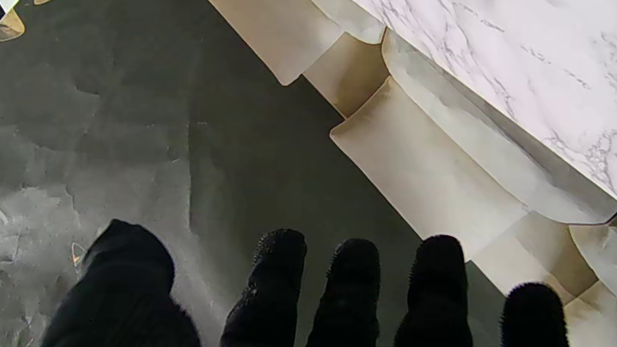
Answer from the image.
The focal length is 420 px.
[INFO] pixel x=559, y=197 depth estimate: 22.2 inches.
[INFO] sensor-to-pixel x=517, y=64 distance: 12.7 inches.
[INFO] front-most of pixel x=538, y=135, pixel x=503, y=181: Pixel x=538, y=135.
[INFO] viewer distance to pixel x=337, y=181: 27.5 inches.
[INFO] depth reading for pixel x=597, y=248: 21.5 inches.
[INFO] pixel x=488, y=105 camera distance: 24.4 inches.
